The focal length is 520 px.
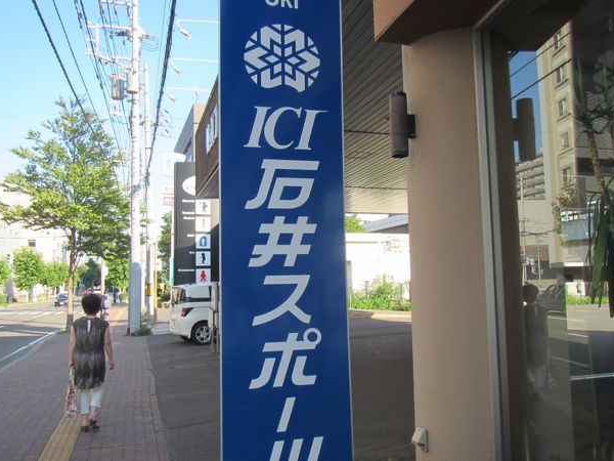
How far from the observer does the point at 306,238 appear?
2.80m

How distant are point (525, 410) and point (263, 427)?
1.77m

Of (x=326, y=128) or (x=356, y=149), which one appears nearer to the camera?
(x=326, y=128)

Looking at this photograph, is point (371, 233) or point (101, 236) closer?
point (101, 236)

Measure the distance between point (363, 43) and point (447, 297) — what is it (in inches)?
179

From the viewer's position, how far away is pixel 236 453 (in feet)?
8.56

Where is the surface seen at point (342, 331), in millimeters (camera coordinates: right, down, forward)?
(190, 543, 2823)

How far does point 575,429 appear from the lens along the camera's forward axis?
317 centimetres

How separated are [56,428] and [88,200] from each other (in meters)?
14.9

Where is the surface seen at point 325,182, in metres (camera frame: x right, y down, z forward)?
(0.10, -0.26, 2.87)

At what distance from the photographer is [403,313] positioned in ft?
79.3

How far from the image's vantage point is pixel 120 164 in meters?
22.9

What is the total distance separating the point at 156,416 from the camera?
23.6ft

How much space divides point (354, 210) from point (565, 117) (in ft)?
64.3

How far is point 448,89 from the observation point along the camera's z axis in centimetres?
349

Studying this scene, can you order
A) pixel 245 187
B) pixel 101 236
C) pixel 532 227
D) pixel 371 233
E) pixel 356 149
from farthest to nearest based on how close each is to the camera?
pixel 371 233 > pixel 101 236 > pixel 356 149 > pixel 532 227 > pixel 245 187

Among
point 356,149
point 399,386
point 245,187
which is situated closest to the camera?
point 245,187

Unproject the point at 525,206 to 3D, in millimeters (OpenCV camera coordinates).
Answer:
(1443, -159, 3452)

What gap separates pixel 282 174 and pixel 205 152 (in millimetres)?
9929

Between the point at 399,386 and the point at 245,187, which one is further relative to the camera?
the point at 399,386

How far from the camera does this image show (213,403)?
781cm

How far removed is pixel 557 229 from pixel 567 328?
61cm

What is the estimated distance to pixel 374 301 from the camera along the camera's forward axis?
27.4 m
